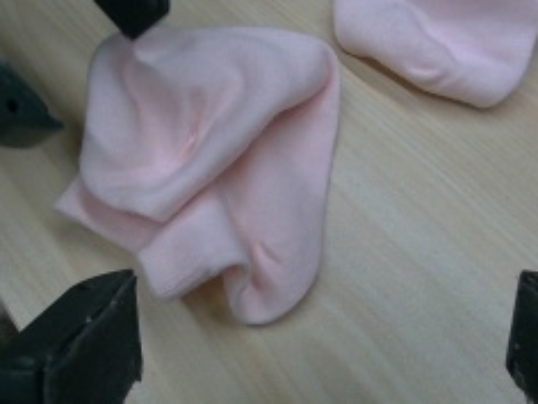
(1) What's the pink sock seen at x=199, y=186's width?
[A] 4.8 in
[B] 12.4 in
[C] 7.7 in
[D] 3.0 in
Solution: D
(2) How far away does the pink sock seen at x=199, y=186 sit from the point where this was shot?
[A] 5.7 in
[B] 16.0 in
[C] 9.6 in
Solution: A
